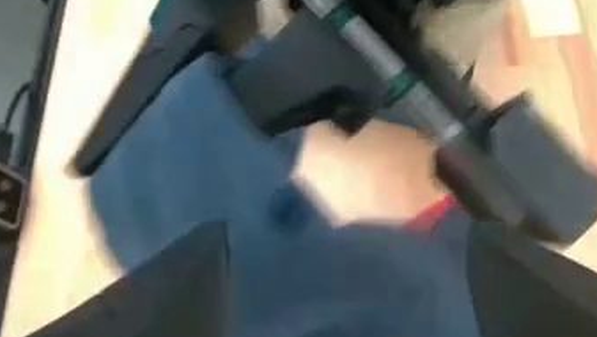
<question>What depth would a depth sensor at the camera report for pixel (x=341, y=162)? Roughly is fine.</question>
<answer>45cm</answer>
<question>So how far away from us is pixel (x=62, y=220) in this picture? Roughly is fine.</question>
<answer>47cm</answer>
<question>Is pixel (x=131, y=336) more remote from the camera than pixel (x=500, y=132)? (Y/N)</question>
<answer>N</answer>
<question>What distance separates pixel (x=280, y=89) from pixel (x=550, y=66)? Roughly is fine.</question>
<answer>38cm</answer>
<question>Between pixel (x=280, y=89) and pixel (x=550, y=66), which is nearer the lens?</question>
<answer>pixel (x=280, y=89)</answer>
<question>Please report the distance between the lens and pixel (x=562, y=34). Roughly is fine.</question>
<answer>47cm</answer>
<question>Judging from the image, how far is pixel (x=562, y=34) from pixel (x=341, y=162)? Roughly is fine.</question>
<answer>21cm</answer>
